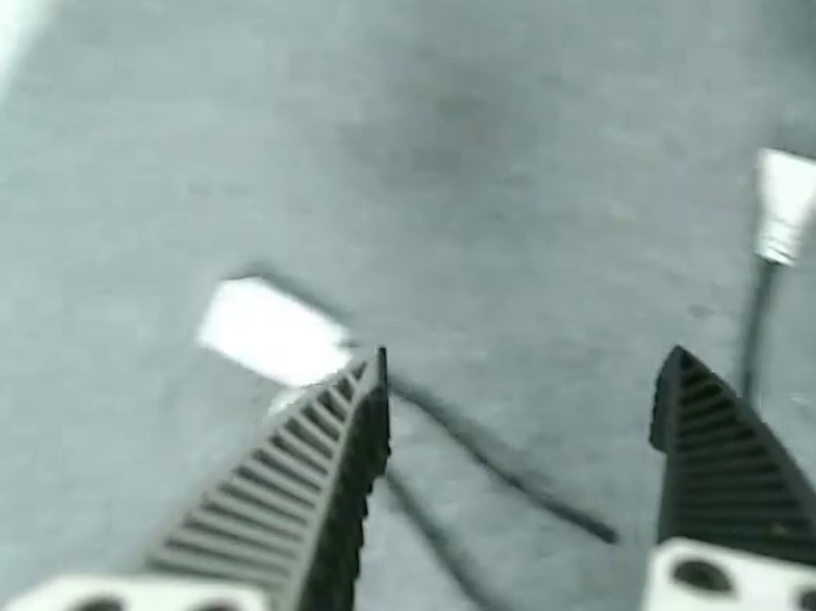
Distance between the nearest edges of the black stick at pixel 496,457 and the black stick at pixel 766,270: 2.8 inches
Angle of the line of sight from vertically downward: 16°
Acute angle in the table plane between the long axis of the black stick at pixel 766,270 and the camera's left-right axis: 76°
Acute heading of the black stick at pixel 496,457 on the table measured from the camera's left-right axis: 35°
